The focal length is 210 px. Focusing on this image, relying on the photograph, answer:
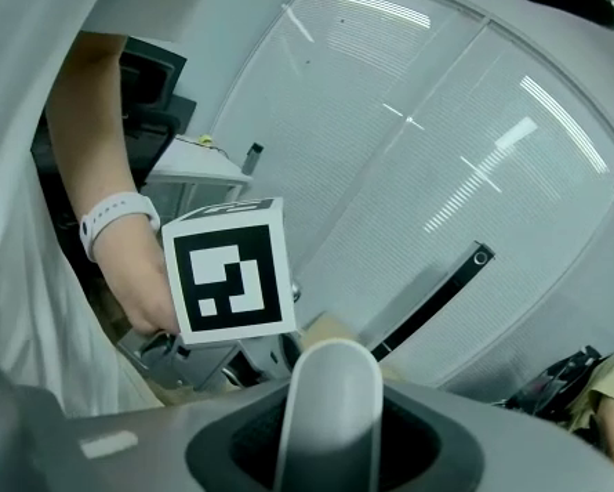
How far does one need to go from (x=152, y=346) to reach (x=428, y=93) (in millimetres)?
1330

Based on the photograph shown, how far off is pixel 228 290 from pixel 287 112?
1368 mm

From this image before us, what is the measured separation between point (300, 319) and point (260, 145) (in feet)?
3.720

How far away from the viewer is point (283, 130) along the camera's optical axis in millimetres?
1216

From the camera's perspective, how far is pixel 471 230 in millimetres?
864

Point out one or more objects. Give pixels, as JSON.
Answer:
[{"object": "rounded white handle", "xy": [326, 440]}]

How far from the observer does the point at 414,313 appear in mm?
754

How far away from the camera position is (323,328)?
3.623 feet

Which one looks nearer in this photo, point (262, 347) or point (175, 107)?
point (262, 347)

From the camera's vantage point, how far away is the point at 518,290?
764 millimetres

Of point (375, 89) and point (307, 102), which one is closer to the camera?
point (375, 89)

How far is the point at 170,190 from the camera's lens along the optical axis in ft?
4.725

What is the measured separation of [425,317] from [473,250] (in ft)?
1.076

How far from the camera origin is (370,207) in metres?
1.076

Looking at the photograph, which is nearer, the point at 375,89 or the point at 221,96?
the point at 375,89

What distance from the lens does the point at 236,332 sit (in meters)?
0.101

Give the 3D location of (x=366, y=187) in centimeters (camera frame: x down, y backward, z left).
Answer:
(-31.6, -106.8, -30.6)

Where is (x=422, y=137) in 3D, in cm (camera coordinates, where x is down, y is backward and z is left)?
(-56.3, -90.8, -55.8)
